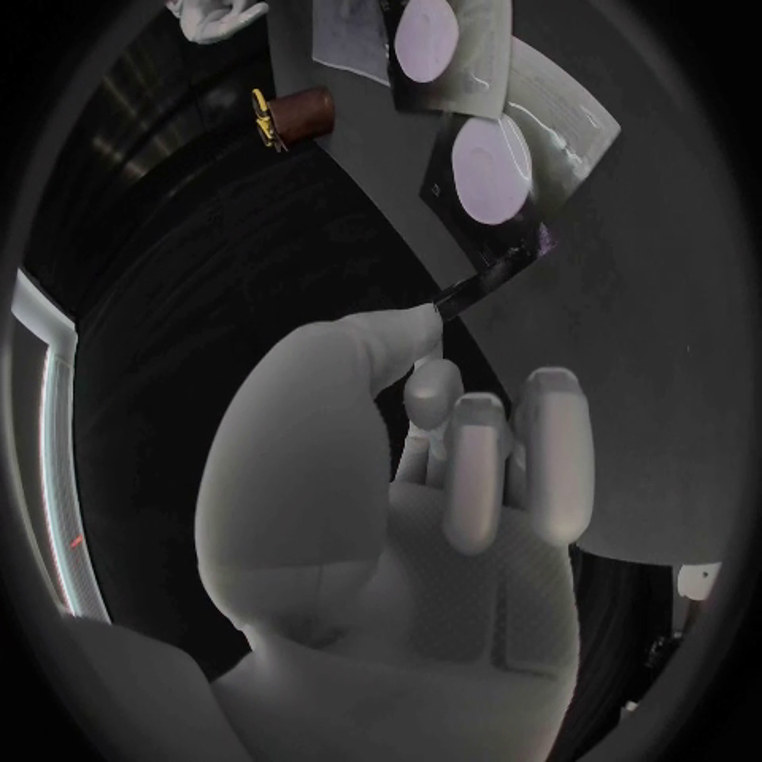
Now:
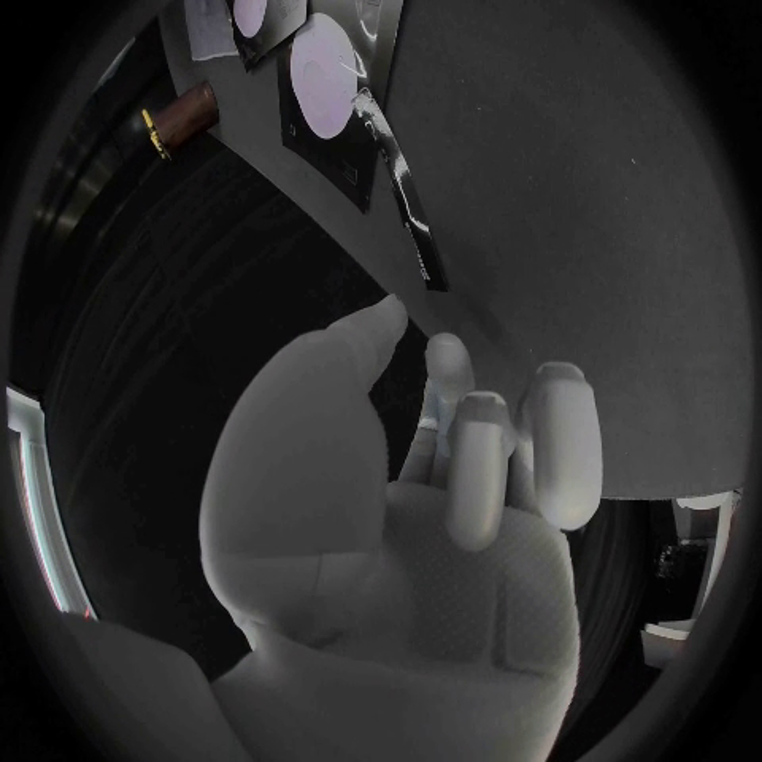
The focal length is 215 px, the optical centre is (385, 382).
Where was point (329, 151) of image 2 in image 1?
[473, 230]
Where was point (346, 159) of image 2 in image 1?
[490, 246]
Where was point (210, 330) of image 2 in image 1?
[275, 323]
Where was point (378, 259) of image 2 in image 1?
[487, 332]
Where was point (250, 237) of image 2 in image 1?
[326, 245]
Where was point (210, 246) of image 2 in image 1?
[285, 242]
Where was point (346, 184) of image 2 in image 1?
[481, 264]
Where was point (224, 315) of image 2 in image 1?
[292, 313]
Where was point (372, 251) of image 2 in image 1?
[483, 324]
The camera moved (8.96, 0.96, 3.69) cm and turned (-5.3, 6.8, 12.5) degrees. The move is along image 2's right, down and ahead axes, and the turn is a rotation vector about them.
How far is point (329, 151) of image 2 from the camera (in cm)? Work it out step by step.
In image 1: (473, 230)
Lens distortion: too large to triangulate
Depth ~ 15.1 cm
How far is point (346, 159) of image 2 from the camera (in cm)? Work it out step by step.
In image 1: (490, 246)
Lens distortion: too large to triangulate
Depth ~ 14.7 cm
